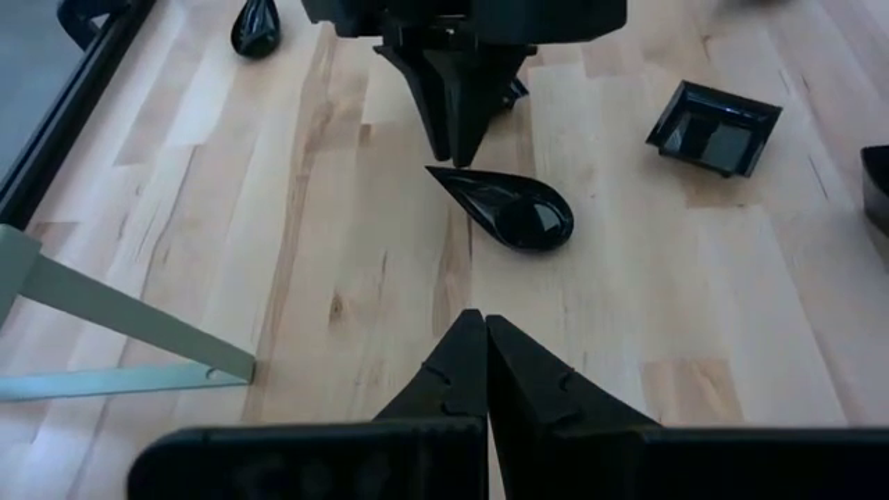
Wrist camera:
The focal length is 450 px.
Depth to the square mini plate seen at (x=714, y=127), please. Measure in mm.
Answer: 285 millimetres
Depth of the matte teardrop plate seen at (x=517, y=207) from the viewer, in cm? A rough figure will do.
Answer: 27 centimetres
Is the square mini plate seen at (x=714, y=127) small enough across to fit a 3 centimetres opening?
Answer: No
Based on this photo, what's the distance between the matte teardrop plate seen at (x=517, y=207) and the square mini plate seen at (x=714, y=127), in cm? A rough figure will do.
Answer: 14 centimetres
